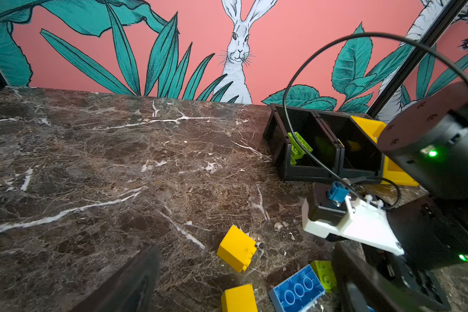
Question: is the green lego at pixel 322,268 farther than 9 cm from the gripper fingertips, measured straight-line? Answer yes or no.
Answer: Yes.

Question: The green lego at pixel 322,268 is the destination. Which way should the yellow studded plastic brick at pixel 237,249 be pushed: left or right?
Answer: Right.

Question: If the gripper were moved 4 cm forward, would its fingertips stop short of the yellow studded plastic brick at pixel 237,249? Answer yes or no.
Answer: Yes.

